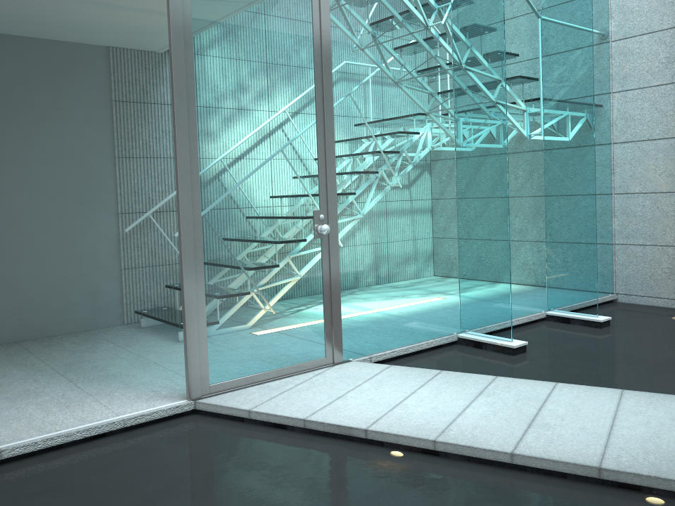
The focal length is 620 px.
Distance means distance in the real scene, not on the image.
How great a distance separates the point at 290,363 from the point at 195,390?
514 millimetres

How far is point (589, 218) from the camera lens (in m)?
4.14

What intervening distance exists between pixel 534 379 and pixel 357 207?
1.24 meters

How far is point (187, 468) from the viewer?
221 centimetres

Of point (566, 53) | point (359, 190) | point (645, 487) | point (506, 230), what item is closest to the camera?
point (645, 487)

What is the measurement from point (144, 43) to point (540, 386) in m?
3.45

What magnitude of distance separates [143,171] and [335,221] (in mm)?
2024

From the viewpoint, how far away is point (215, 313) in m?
2.83

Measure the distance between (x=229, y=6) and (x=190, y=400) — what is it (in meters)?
1.77

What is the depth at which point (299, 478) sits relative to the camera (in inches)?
82.5

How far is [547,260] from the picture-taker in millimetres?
4419

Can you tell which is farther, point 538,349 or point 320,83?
point 538,349

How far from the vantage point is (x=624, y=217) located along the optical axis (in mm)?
4921

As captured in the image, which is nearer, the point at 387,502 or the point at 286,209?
the point at 387,502

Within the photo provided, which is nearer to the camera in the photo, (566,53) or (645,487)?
(645,487)

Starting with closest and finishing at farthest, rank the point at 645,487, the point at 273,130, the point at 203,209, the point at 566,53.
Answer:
1. the point at 645,487
2. the point at 203,209
3. the point at 273,130
4. the point at 566,53

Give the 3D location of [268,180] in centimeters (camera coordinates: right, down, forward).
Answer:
(-33, -35, 297)

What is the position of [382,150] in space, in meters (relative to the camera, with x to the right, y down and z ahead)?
(0.25, -0.57, 3.41)

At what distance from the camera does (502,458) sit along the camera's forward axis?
2.10 m

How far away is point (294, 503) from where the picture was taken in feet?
6.34

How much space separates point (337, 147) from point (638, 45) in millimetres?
2936

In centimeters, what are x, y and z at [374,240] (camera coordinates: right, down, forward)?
(20, -7, 340)

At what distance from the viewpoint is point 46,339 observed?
4183 mm
